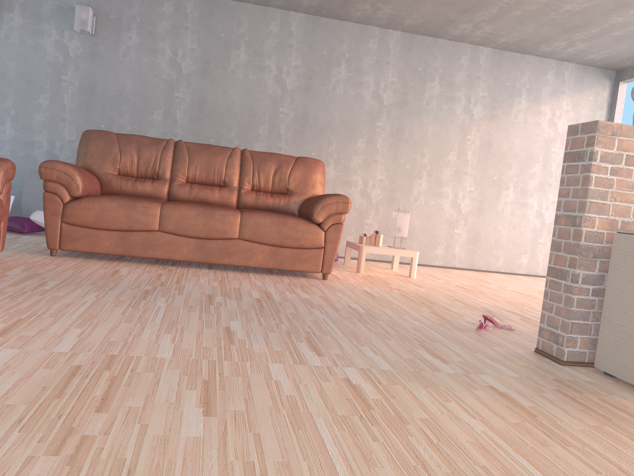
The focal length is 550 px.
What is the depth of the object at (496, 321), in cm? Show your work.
Opposite edges: (483, 314), (513, 330)
True span ~ 19.0 cm
Span in pixels = sqrt((513 - 483)**2 + (330 - 314)**2) = 34 px
Depth = focal length * true span / span in pixels = 550 * 19.0 / 34 = 307.4 cm
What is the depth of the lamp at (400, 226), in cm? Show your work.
Opposite edges: (399, 209), (394, 247)
True span ~ 34.9 cm
Span in pixels = sqrt((399 - 394)**2 + (247 - 209)**2) = 38 px
Depth = focal length * true span / span in pixels = 550 * 34.9 / 38 = 505.1 cm
